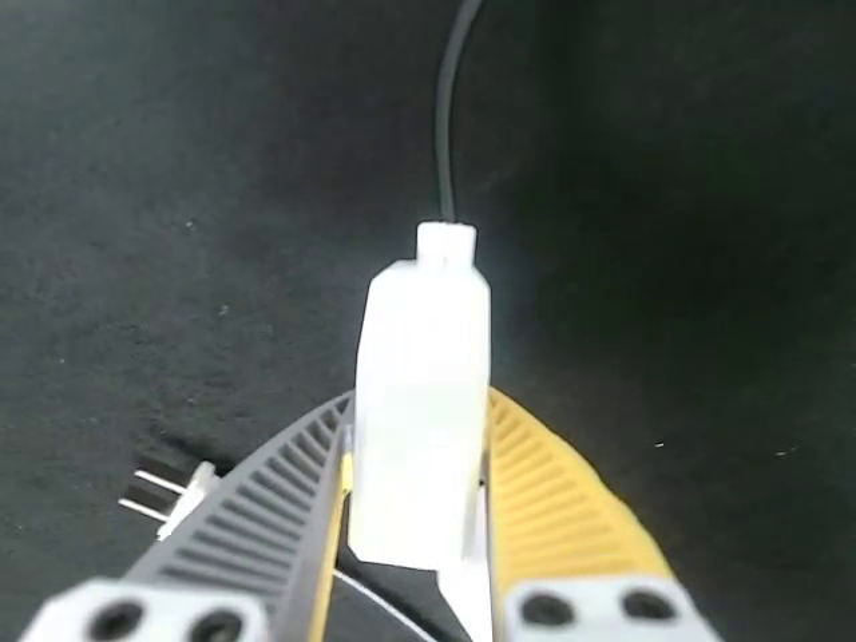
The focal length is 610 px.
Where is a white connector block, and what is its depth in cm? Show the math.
Location: (423, 357)
Edge pixels: (414, 567), (429, 223)
Apparent size = sqrt((429 - 414)**2 + (567 - 223)**2) = 344 px
True size ~ 5.8 cm
Distance = focal length * true size / apparent size = 610 * 5.8 / 344 = 10.3 cm
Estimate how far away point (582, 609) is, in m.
0.072
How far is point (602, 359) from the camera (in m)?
0.156
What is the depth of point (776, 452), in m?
0.166
